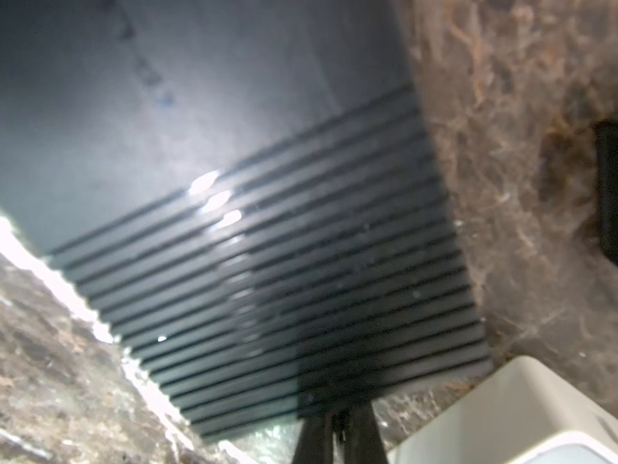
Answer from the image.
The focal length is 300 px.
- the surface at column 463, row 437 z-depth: 0.087 meters
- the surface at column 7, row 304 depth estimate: 0.098 meters
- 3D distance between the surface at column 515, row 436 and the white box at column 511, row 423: 0.003 meters
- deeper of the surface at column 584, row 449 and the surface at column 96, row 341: The surface at column 96, row 341
